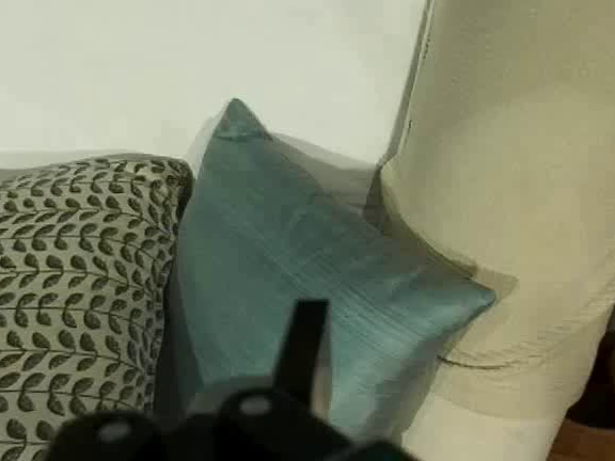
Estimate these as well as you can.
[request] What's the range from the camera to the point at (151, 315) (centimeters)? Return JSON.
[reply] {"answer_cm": 79.6}
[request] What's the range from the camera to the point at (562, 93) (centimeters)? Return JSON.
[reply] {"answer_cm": 65.5}
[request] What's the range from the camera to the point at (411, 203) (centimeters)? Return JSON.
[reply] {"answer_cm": 78.2}
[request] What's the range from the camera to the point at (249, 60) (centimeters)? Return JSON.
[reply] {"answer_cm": 85.4}
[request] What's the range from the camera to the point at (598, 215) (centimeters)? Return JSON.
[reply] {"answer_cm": 68.2}
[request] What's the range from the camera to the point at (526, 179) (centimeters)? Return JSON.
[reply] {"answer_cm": 68.1}
